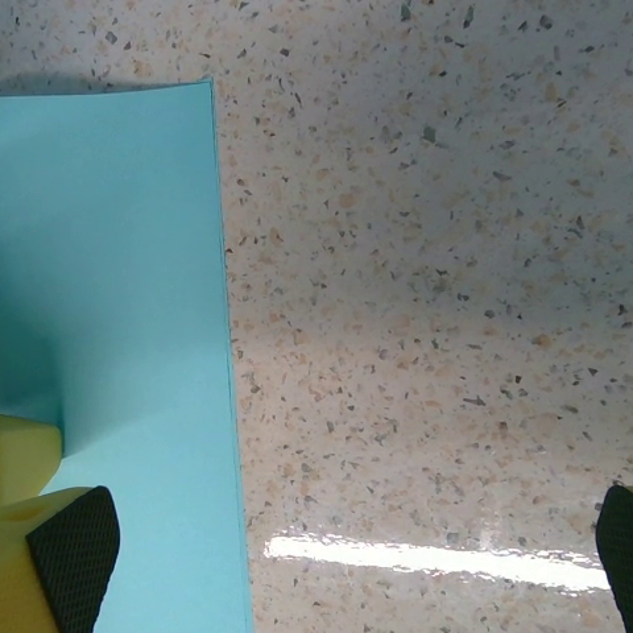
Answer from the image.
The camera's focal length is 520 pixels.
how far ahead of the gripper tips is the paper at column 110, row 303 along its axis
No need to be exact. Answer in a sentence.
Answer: The gripper's remaining advance to be level with the paper at column 110, row 303 is 0.09 m.
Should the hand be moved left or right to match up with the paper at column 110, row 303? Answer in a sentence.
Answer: Measured against the claw, the paper at column 110, row 303 lies left.
